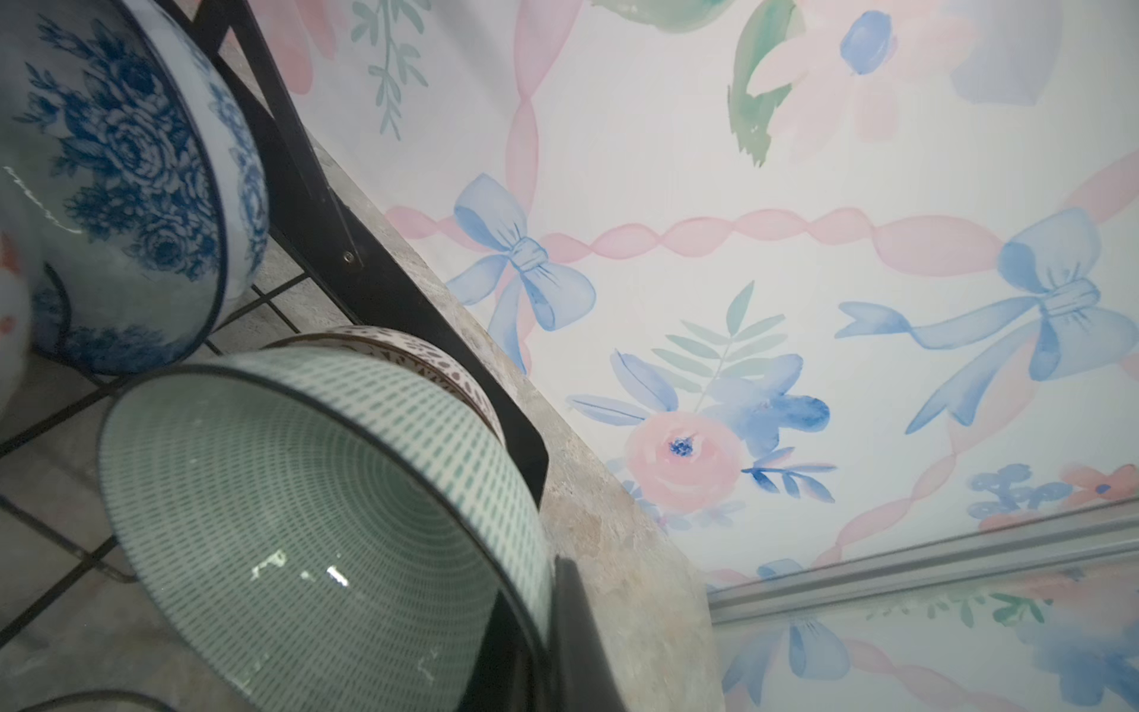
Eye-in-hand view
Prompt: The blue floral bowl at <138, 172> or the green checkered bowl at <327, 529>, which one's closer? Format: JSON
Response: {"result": "green checkered bowl"}

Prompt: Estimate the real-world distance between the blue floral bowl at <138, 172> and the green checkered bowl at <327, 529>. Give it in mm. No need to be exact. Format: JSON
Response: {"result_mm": 147}

